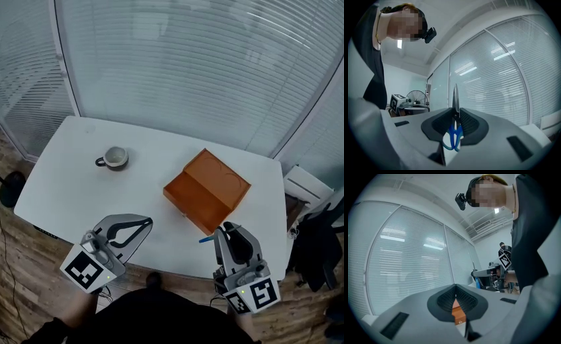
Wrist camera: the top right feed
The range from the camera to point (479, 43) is 0.743 metres.
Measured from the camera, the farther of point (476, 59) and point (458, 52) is point (458, 52).
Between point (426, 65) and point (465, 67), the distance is 3.045 metres.
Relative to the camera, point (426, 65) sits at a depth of 2.919 metres.
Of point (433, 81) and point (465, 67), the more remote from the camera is point (433, 81).
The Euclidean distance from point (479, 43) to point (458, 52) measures 0.547 metres.
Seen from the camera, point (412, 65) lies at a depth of 2.271 metres.
